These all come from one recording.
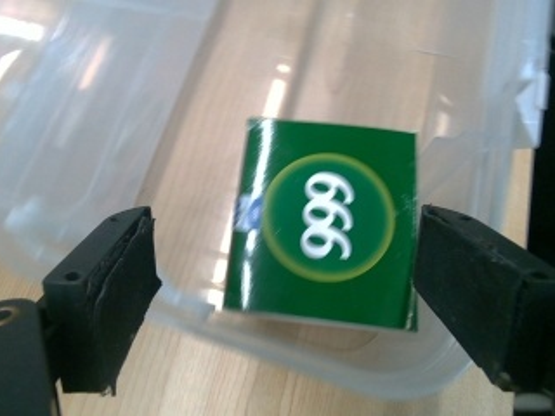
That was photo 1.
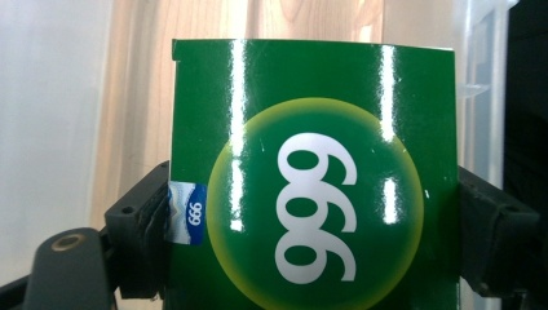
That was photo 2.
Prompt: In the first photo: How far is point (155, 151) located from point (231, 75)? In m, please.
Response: about 0.082 m

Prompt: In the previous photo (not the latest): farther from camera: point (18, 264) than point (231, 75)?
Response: nope

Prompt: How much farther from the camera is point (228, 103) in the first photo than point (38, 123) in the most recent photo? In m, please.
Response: 0.065 m

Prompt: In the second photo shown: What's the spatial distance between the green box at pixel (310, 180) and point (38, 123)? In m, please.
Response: about 0.235 m

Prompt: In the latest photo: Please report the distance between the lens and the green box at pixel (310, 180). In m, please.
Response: about 0.071 m

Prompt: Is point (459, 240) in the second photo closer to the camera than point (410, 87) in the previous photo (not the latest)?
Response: yep

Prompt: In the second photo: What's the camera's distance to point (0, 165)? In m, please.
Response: about 0.209 m

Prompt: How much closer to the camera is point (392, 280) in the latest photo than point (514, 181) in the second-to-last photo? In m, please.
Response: 0.185 m

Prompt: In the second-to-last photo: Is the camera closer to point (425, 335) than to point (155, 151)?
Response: yep

